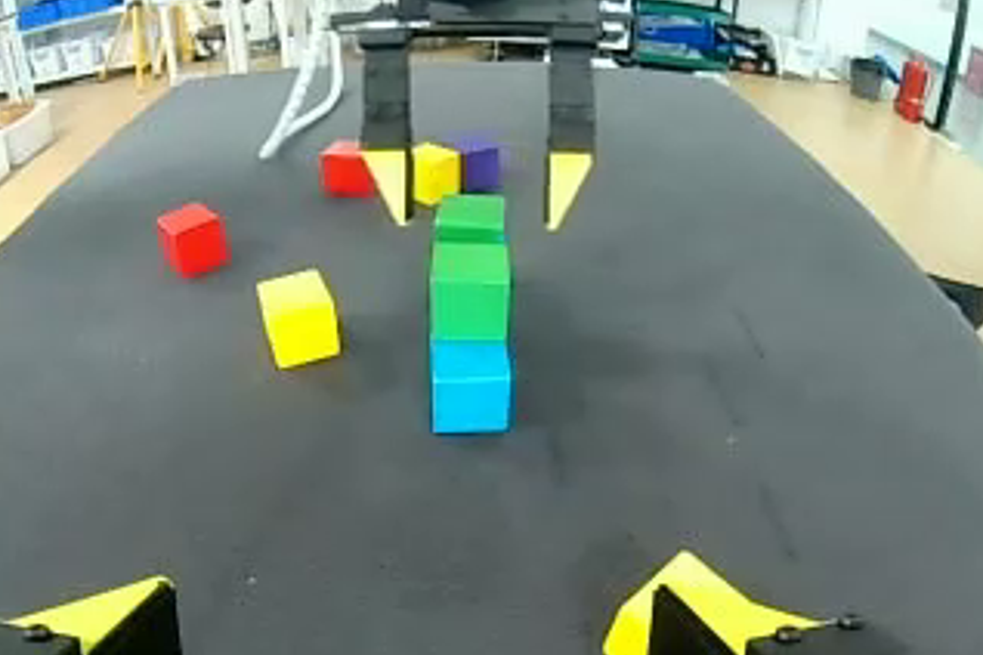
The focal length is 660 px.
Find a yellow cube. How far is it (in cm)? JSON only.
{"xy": [298, 307], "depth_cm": 28.2}
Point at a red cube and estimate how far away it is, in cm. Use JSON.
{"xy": [193, 230], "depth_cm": 34.9}
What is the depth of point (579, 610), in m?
0.200
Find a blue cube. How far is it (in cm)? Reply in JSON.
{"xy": [468, 369], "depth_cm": 25.0}
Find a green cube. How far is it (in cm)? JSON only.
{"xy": [468, 273], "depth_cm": 24.7}
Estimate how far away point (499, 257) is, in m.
0.256
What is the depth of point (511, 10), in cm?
25.6
